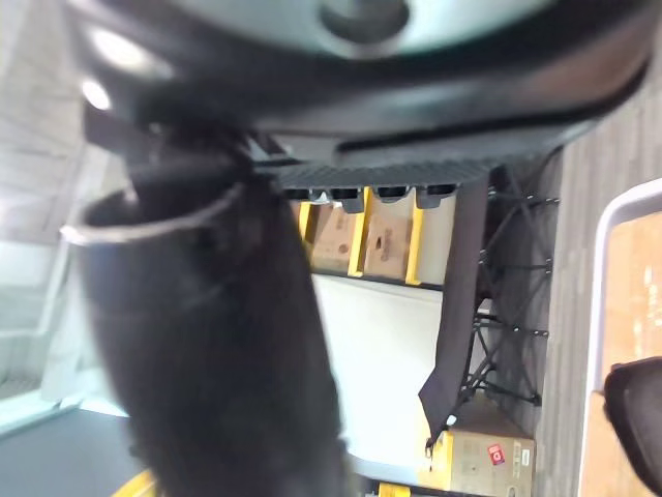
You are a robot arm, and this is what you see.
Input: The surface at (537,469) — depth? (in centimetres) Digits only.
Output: 129.5
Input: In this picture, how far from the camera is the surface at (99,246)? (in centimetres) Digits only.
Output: 5.0
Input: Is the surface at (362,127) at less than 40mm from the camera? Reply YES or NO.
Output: NO
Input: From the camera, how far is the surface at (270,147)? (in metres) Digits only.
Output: 0.060
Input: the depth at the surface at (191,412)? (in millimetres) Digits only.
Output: 58
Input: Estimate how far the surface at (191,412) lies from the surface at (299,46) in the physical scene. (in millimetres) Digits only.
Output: 65
